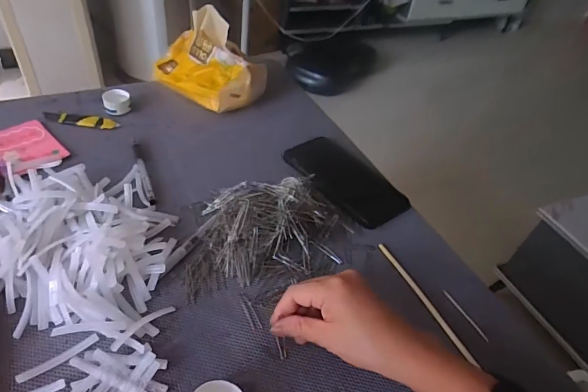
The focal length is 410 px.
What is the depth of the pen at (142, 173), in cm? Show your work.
Edge pixels: (134, 140), (152, 205)
Real size across the line of sight: about 8.4 cm
Size in pixels = sqrt((152 - 134)^2 + (205 - 140)^2) = 67 px
Depth = focal length * real size / size in pixels = 410 * 8.4 / 67 = 51.4 cm
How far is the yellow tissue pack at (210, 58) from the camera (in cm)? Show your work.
Edge pixels: (179, 36), (261, 96)
Real size across the line of sight: about 15.2 cm
Size in pixels = sqrt((261 - 179)^2 + (96 - 36)^2) = 102 px
Depth = focal length * real size / size in pixels = 410 * 15.2 / 102 = 61.1 cm
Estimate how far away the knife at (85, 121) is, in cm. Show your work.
Edge pixels: (43, 116), (119, 124)
Real size across the line of sight: about 10.6 cm
Size in pixels = sqrt((119 - 43)^2 + (124 - 116)^2) = 76 px
Depth = focal length * real size / size in pixels = 410 * 10.6 / 76 = 57.2 cm
